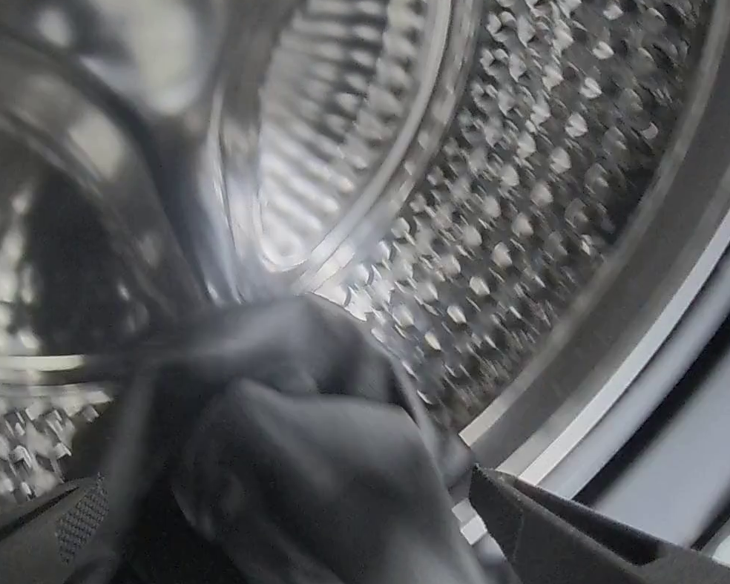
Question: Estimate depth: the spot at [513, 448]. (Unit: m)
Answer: 0.160 m

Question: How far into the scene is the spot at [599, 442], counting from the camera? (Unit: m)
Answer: 0.142 m

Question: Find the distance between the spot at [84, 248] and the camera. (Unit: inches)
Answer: 7.1 in

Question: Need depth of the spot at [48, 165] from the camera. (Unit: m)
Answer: 0.138 m

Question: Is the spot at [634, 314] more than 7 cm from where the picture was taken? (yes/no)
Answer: yes

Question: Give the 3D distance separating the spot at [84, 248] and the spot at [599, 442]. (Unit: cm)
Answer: 26.9 cm

